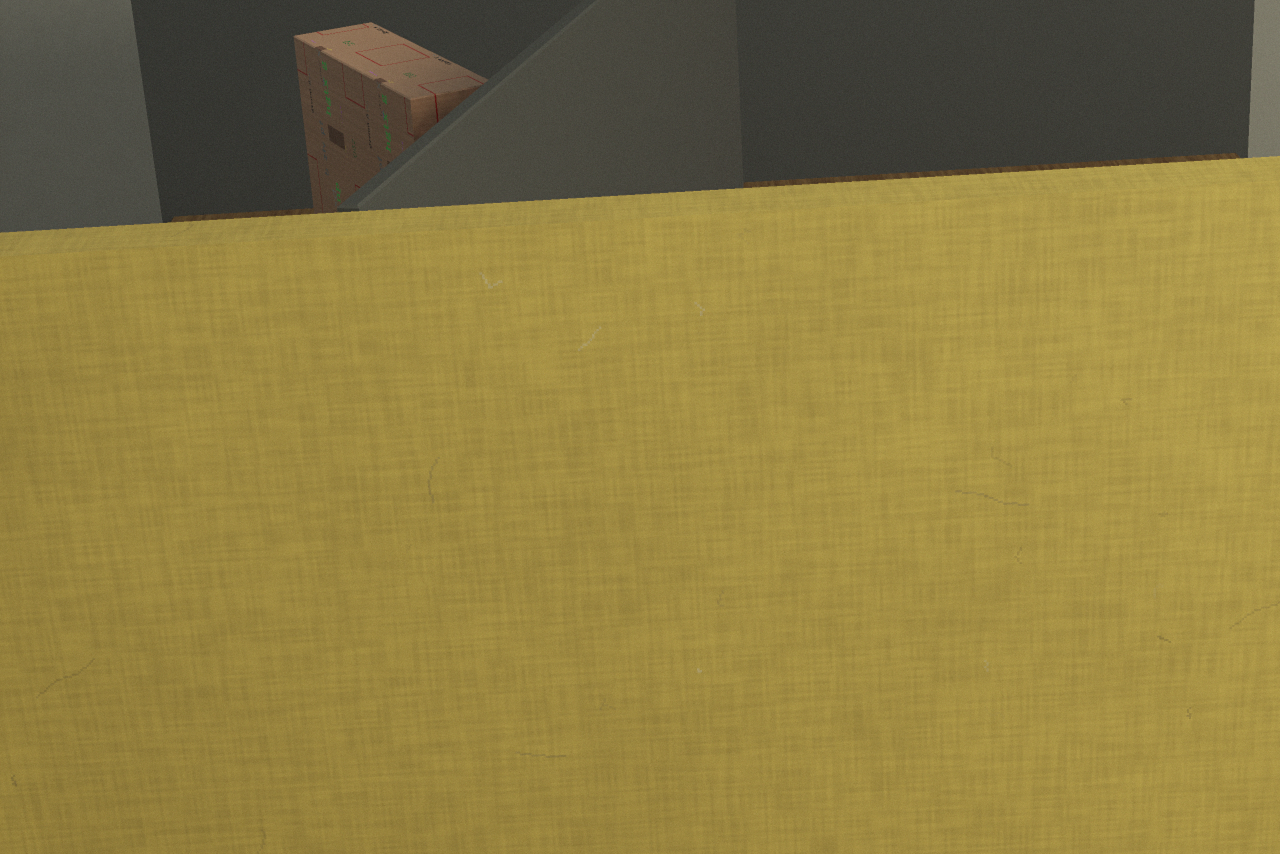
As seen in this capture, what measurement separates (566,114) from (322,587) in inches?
16.90

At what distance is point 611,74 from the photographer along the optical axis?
3.605 feet

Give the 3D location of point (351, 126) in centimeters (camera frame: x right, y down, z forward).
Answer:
(-18.9, -19.7, 156.5)

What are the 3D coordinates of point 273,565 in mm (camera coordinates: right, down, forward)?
(-99, 38, 646)

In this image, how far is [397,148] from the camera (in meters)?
1.498

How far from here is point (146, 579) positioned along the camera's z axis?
648 millimetres

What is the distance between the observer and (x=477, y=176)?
0.928m

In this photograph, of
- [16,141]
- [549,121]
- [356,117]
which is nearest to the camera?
[549,121]

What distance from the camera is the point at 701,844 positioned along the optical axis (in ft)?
2.243

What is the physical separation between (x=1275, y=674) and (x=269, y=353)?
0.290 m

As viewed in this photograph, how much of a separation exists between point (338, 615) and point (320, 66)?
39.05 inches

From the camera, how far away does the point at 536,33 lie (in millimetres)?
2277

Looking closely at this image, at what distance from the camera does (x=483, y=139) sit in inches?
36.72

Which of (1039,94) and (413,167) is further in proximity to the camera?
(1039,94)

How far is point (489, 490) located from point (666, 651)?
0.225 feet

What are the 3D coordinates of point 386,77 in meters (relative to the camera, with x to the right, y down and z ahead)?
(-0.160, -0.221, 1.509)

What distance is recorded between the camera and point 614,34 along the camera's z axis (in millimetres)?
1100

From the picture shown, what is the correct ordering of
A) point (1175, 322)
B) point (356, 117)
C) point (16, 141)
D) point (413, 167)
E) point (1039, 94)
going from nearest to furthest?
point (1175, 322) → point (413, 167) → point (356, 117) → point (1039, 94) → point (16, 141)

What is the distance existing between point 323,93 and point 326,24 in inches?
27.40

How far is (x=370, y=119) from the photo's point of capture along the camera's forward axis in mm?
1530

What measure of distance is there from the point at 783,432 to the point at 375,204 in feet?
0.809

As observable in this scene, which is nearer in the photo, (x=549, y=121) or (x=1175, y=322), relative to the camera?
(x=1175, y=322)

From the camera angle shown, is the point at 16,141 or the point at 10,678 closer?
the point at 10,678
